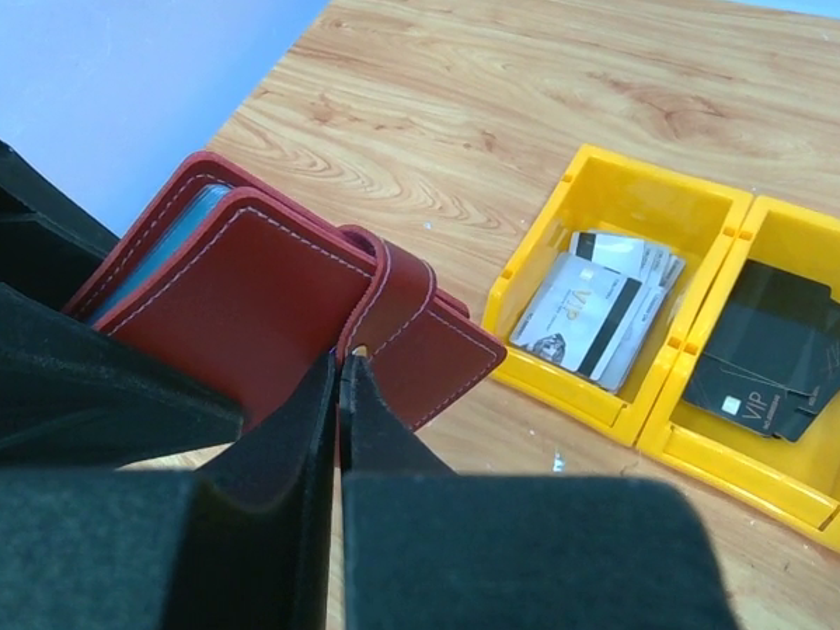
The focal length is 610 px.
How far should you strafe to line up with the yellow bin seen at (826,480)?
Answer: 29.0 cm to the right
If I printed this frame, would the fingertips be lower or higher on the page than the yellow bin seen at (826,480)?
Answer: higher
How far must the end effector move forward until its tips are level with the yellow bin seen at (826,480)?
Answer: 7.1 cm
